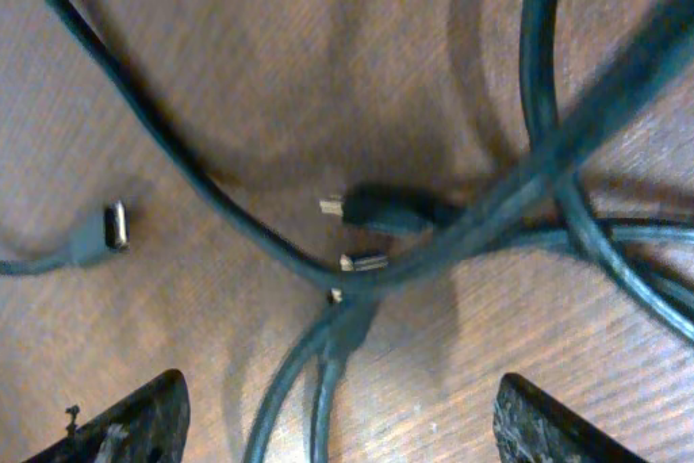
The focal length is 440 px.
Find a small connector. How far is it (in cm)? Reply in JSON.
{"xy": [98, 238], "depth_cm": 14.7}
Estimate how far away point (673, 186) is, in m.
0.09
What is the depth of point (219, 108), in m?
0.12
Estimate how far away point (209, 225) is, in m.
0.14
